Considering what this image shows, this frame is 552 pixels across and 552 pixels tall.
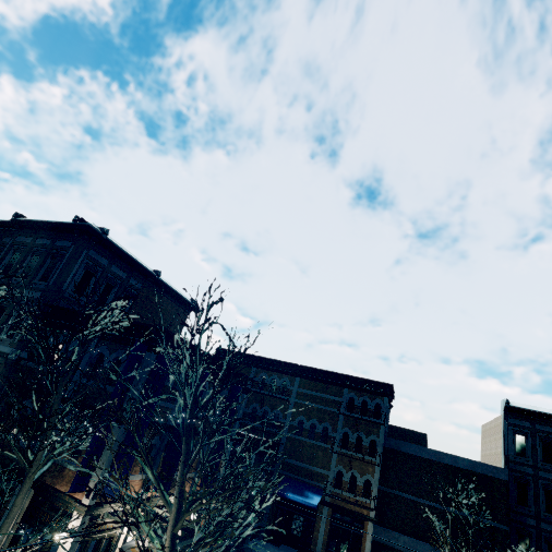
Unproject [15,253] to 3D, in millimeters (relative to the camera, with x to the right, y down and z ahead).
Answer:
(-14780, -1289, 20161)

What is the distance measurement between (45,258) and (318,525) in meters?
23.9

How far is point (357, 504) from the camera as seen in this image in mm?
22997

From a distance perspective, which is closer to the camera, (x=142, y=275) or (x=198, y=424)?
(x=198, y=424)

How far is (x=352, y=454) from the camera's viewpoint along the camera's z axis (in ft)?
83.5

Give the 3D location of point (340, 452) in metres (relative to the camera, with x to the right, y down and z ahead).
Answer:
(4.72, 12.69, 25.82)

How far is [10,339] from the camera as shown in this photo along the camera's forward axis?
55.7 feet

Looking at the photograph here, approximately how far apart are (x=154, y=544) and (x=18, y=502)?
17.1 ft

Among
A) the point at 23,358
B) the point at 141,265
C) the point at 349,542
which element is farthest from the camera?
the point at 349,542

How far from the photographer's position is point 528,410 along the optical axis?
84.4ft

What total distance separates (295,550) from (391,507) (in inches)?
286

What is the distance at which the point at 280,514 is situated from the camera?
25428mm

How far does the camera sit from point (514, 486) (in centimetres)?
2474

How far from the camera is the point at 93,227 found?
60.3ft

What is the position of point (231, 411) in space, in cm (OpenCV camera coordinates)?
(-241, 745, 1969)

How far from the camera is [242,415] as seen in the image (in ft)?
95.7

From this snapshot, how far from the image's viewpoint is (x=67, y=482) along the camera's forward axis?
43.3ft

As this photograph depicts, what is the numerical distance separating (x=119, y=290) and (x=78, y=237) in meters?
4.03

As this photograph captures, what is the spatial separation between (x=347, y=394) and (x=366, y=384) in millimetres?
1619

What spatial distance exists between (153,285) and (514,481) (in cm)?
2848

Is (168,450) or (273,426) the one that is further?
(273,426)

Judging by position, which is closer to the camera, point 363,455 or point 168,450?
point 168,450

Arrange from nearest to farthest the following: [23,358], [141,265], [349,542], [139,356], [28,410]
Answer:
[139,356] < [28,410] < [23,358] < [141,265] < [349,542]
